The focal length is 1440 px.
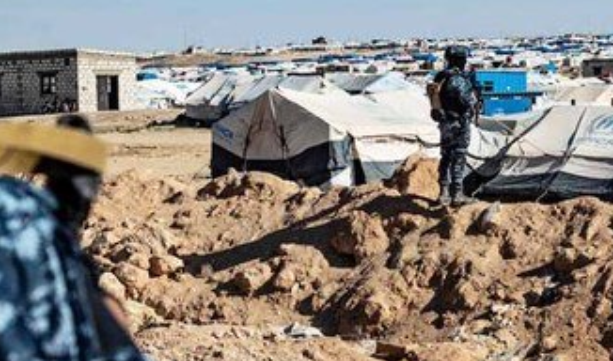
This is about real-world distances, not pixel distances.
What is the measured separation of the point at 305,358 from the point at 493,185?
7569 millimetres

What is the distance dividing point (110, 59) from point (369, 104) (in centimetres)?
2755

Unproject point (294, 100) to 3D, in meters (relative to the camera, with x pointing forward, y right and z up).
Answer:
(24.78, -0.21, 1.37)

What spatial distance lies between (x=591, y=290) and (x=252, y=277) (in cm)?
393

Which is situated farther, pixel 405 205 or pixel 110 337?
pixel 405 205

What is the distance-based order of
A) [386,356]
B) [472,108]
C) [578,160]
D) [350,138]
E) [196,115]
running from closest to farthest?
1. [386,356]
2. [472,108]
3. [578,160]
4. [350,138]
5. [196,115]

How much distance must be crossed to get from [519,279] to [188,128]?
110 ft

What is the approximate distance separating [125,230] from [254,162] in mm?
7150

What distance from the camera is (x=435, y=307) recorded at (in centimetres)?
1507

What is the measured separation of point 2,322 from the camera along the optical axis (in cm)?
196

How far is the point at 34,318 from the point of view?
78.3 inches

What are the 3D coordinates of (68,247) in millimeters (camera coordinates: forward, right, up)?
(2095, -345, -97)

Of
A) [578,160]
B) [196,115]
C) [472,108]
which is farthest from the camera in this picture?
[196,115]

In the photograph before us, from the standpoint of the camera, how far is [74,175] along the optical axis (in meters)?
2.20

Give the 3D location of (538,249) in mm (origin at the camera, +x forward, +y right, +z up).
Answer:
(15248, 2465, -728)

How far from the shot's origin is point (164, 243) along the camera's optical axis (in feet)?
58.3

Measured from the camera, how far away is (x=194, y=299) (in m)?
16.3

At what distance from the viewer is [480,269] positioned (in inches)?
597

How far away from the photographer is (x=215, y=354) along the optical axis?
12885 mm

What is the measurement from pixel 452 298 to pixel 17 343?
13208 millimetres

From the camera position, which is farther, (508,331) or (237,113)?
(237,113)

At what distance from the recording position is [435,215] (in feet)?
53.7

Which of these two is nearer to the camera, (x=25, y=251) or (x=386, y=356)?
(x=25, y=251)
